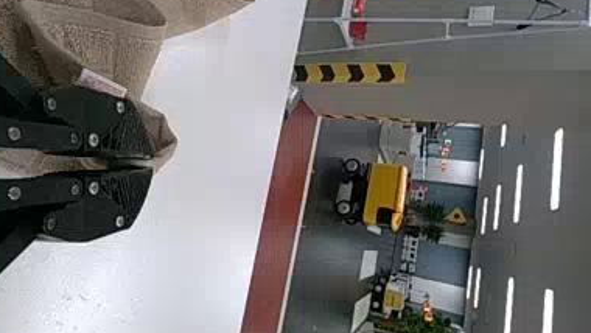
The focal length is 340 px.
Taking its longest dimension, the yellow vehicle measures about 0.7 meters.
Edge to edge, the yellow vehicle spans 0.4 meters.
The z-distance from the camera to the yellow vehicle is 3.9 meters.
